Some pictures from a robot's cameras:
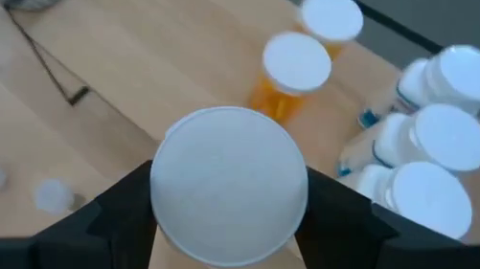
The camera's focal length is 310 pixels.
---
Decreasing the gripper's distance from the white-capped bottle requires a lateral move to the right.
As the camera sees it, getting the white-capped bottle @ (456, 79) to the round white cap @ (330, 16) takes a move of 6.5 centimetres left, 4.9 centimetres up and 3.0 centimetres forward.
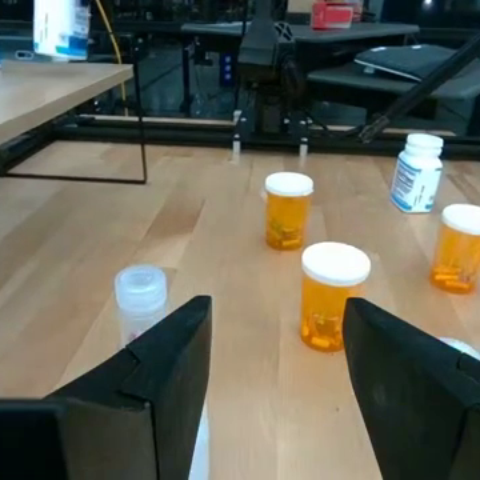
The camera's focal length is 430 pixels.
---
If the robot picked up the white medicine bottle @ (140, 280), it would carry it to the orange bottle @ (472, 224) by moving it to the right in the frame.
